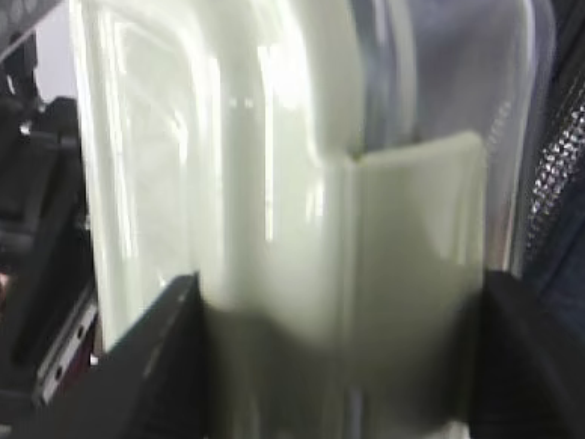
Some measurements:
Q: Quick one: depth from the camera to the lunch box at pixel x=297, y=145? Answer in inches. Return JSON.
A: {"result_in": 3.4}
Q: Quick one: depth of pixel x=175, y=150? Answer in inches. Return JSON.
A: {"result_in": 4.5}
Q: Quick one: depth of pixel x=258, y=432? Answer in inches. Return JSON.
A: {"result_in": 4.3}
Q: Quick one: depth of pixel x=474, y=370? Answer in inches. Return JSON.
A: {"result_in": 4.3}
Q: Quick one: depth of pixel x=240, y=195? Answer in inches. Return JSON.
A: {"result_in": 3.8}
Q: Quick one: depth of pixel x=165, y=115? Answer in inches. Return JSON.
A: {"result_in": 4.5}
